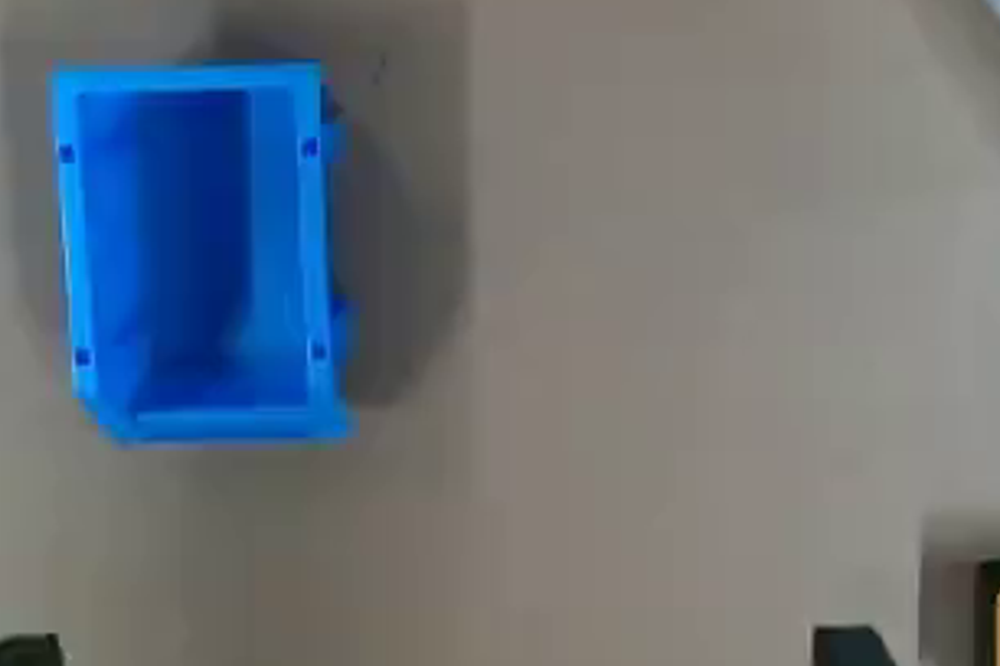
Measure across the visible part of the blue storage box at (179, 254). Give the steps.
Real size ≈ 11.2 cm
Endpoints: (67, 258), (329, 249)
Apparent size = √((329 - 67)² + (258 - 249)²) = 262 px
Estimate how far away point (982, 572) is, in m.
0.639
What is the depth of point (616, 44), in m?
0.603
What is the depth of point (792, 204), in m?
0.614
